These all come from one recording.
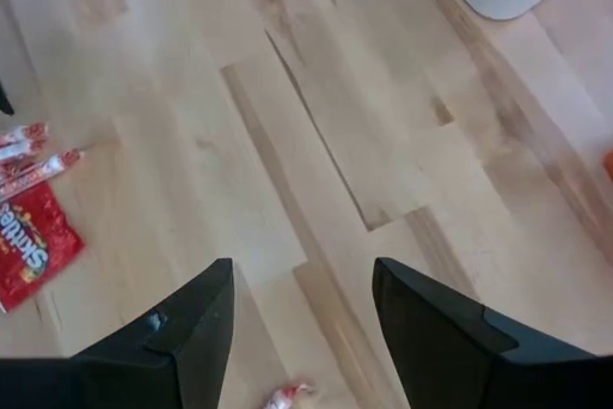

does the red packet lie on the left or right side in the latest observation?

Left

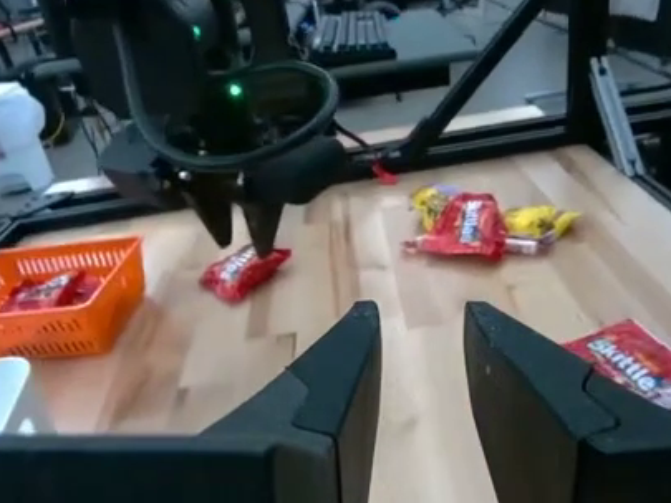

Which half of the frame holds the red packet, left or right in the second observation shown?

Right

